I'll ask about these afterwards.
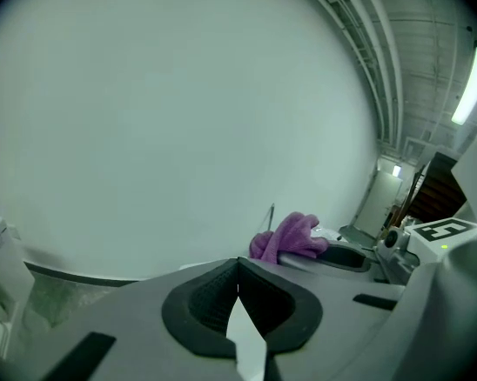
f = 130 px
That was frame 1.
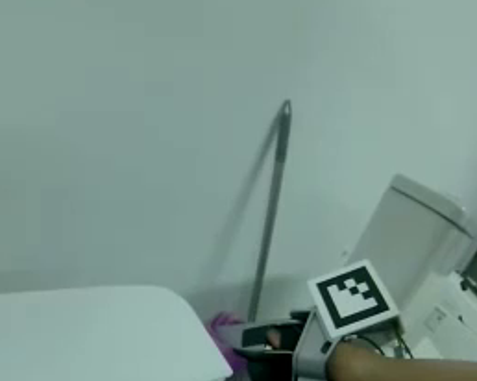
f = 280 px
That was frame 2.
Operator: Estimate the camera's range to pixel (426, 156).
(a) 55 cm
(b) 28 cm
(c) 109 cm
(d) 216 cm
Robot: (c)
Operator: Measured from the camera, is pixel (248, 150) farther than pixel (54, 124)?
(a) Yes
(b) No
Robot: (a)
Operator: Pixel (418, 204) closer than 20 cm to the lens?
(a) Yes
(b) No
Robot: (b)
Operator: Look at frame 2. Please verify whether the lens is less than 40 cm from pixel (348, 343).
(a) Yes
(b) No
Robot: (a)
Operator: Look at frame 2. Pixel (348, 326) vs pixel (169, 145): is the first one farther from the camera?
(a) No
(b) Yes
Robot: (a)
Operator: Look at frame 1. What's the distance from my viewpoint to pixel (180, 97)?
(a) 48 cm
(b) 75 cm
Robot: (a)
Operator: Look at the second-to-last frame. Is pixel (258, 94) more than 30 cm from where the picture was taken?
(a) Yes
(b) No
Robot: (a)
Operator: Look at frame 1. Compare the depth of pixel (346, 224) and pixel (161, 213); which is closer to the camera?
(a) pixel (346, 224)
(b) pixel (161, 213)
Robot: (b)
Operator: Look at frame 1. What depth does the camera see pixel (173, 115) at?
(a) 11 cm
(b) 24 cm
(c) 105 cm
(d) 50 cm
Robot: (d)
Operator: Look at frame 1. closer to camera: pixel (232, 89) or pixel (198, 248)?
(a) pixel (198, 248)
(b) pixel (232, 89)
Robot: (b)
